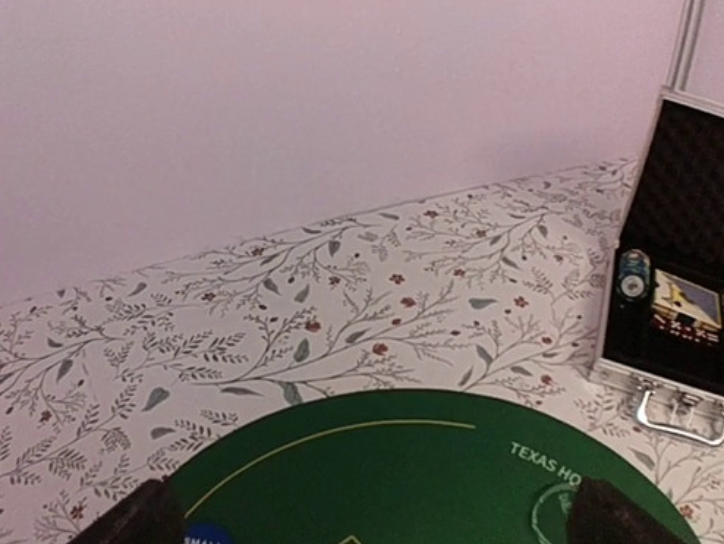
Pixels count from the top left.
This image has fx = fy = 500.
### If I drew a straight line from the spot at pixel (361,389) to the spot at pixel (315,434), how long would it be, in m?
0.063m

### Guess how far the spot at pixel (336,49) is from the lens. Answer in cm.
52.1cm

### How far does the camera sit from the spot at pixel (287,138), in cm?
56.4cm

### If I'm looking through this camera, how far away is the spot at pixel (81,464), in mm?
369mm

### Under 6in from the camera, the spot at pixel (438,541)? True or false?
False

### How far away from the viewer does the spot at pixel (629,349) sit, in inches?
18.0in

